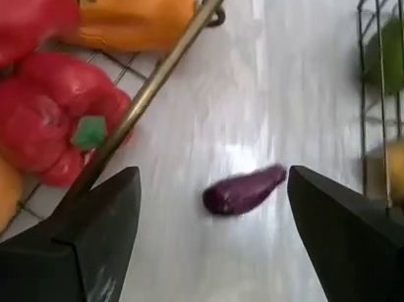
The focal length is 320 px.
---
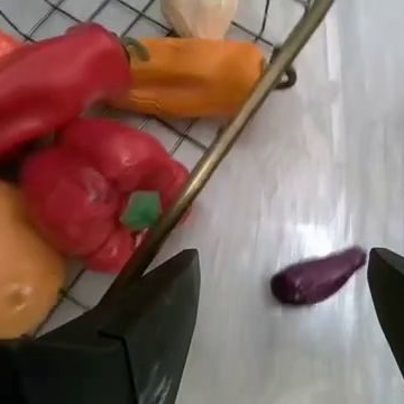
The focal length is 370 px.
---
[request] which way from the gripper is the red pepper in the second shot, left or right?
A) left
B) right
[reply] A
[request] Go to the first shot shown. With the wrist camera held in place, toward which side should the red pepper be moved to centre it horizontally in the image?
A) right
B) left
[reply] A
